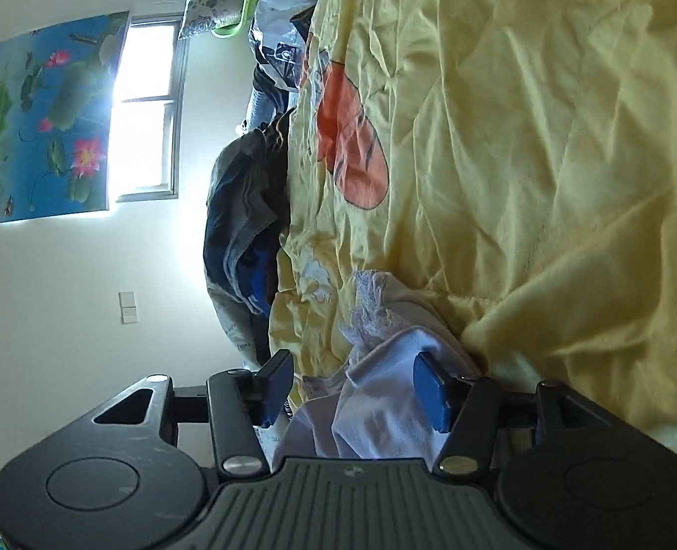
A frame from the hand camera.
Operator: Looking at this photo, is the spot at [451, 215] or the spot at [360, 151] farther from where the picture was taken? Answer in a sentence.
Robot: It would be the spot at [360, 151].
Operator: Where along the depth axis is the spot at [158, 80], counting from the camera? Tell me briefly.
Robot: About 165.6cm.
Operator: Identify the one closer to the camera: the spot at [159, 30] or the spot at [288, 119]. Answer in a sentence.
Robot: That would be the spot at [288, 119].
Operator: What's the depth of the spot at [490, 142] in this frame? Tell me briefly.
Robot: 11.2cm.
